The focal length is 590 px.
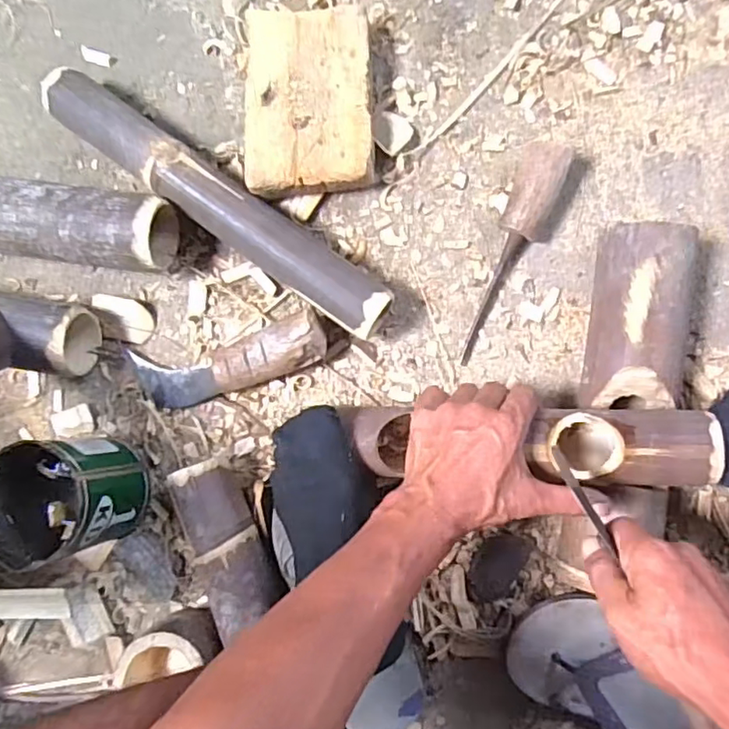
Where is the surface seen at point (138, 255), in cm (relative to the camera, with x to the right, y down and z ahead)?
(-19.8, -9.6, 51.8)

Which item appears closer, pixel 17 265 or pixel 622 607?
pixel 622 607

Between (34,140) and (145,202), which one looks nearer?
(145,202)

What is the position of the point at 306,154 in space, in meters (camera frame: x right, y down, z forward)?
(-0.051, -0.185, 0.522)

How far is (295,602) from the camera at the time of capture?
0.348 metres

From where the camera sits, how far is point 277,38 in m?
0.533

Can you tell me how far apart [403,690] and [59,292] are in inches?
20.09

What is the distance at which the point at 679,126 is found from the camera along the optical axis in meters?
0.532

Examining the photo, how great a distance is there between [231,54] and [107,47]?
0.423 ft

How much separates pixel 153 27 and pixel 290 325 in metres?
0.335

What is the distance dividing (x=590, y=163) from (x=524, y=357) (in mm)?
187

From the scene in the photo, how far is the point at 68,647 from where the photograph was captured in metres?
0.593

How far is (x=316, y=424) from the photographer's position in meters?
0.482

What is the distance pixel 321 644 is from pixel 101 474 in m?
0.273

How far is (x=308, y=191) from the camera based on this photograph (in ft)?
1.766

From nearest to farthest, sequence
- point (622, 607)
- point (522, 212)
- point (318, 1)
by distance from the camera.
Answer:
point (622, 607) < point (522, 212) < point (318, 1)

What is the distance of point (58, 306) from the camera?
53.9 cm

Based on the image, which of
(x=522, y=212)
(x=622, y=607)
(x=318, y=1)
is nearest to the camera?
(x=622, y=607)

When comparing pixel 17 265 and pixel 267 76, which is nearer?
pixel 267 76

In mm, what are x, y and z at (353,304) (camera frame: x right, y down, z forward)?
(-10, -52, 509)

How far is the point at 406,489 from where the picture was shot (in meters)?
0.441

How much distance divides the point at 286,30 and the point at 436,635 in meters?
0.564

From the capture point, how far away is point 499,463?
435 mm
